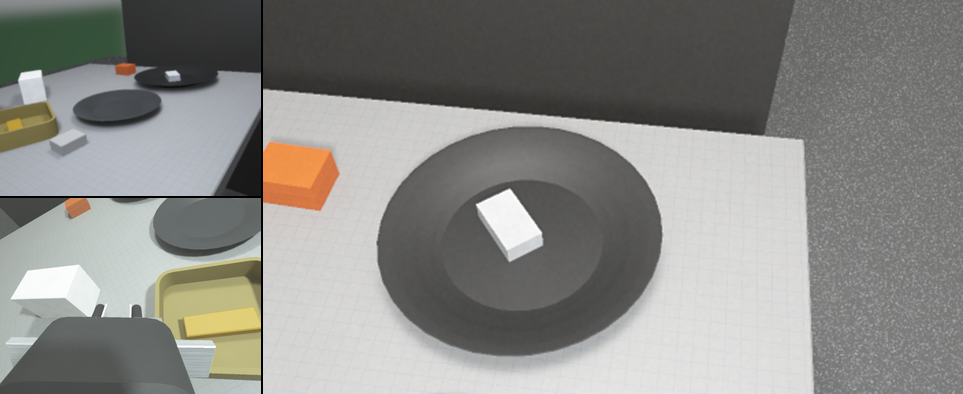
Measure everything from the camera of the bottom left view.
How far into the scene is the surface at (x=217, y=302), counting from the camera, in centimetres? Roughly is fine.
Close to 24 cm.
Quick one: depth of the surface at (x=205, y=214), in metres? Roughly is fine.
Looks like 0.34 m.
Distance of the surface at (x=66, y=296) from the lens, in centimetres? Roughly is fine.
I'd say 25 cm.
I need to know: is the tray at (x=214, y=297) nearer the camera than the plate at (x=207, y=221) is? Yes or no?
yes
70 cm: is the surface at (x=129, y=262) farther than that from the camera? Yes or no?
no
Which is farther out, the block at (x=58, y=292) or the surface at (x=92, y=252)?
The surface at (x=92, y=252), by depth.
